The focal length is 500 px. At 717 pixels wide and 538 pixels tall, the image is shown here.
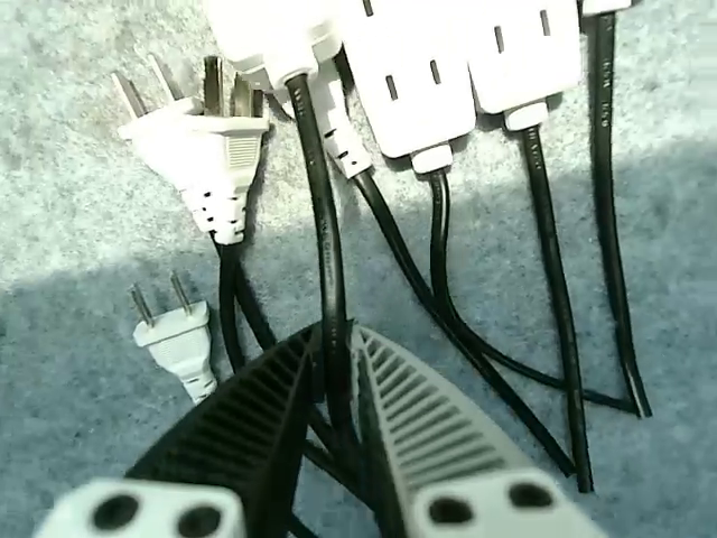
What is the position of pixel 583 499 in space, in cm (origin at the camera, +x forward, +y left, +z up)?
(19.3, -8.5, -8.7)

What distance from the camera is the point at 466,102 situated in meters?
0.136

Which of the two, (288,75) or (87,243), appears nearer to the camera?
(288,75)

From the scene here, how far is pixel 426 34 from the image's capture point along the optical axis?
13.0 cm

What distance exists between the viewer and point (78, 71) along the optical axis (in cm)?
15.4

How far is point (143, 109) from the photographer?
155 millimetres

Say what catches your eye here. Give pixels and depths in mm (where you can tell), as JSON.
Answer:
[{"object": "black cord", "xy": [319, 202]}, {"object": "smaller plug", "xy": [174, 337], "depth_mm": 164}, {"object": "larger plug", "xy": [207, 139], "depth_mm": 146}]

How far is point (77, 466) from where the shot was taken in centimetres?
19.7

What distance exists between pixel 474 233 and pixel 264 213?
0.068 metres

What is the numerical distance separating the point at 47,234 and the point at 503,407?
0.168 meters

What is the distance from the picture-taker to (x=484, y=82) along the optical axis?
0.135m

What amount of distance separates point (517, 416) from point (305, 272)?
9.2cm

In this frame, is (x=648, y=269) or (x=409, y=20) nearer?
(x=409, y=20)

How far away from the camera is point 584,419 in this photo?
176 mm

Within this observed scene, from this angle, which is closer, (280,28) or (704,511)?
(280,28)

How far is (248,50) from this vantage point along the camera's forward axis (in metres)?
0.128

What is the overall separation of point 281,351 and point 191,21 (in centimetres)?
10.1

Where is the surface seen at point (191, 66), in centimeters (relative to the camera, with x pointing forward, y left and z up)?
(15.2, 5.0, 6.1)
